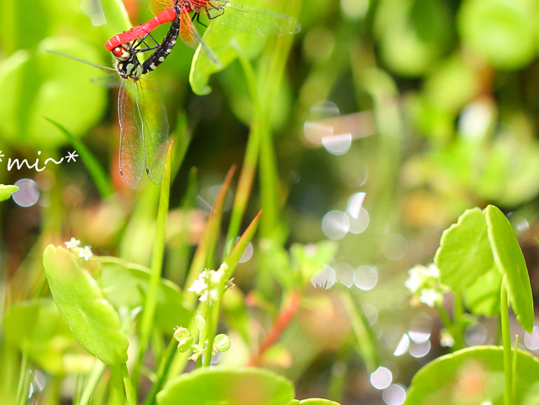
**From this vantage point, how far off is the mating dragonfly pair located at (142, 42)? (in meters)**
About 0.094m.

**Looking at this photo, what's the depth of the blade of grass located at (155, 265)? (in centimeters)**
About 8.2cm.

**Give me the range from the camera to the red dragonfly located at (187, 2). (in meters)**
About 0.095m.

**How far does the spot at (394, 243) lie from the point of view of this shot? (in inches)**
About 5.3in.

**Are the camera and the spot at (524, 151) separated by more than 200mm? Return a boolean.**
False

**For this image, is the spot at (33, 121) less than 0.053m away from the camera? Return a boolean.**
False

